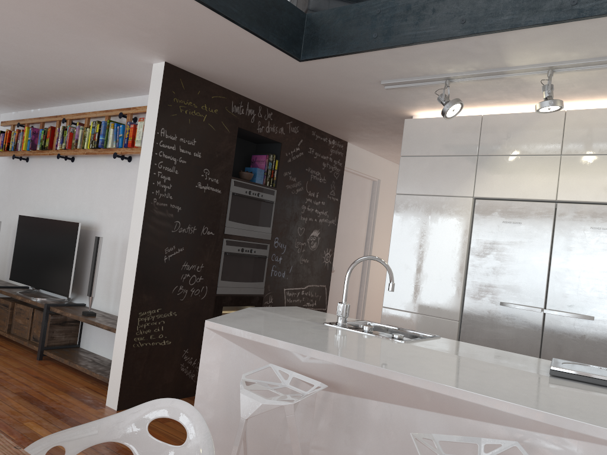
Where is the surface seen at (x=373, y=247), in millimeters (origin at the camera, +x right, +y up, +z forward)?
(851, -241, 6369)

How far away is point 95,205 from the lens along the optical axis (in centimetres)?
511

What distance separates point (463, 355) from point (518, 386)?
17.2 inches

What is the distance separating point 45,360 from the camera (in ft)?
15.6

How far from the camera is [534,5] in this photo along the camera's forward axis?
8.31ft

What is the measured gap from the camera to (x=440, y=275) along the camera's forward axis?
395cm

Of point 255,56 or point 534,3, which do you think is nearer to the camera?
point 534,3

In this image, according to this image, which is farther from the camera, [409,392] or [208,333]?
[208,333]

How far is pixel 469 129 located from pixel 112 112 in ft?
10.3

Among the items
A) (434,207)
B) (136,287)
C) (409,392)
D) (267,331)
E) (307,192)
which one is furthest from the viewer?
(307,192)

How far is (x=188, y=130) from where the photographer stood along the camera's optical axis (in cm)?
399

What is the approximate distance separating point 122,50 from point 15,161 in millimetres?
3414

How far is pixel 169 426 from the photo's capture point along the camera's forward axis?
11.6ft

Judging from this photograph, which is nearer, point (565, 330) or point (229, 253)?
point (565, 330)

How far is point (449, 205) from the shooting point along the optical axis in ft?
13.0

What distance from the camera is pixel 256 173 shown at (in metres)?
4.66

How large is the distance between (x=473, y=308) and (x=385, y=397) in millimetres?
1912

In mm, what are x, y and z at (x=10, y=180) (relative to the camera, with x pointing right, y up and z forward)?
(-3507, 564, 6289)

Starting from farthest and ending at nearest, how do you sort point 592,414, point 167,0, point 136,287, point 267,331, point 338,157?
point 338,157 > point 136,287 > point 167,0 > point 267,331 > point 592,414

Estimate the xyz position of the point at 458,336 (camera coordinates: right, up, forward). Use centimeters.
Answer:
(113, -80, 384)

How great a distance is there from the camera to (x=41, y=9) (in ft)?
10.2

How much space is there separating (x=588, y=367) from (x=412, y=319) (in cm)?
184

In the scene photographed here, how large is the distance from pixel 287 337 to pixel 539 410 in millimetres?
1123
